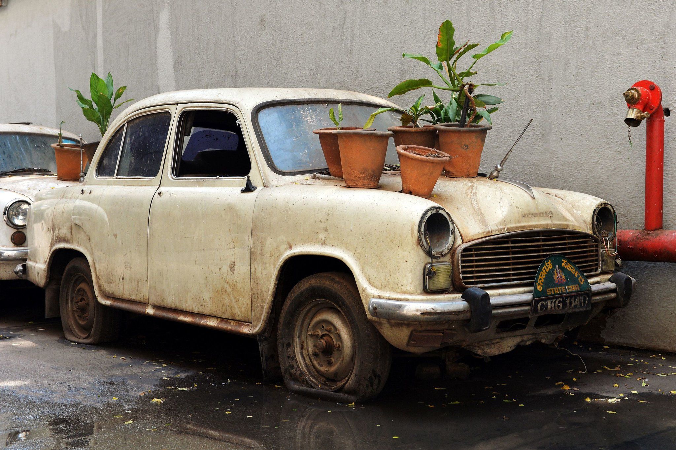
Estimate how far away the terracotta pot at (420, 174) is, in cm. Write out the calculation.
Edges: (399, 157), (452, 157)
Real size ~ 27.9 cm
Apparent size = 452 - 399 = 53 px
Focal length ~ 750 px
Depth = focal length * real size / apparent size = 750 * 27.9 / 53 = 394.8 cm
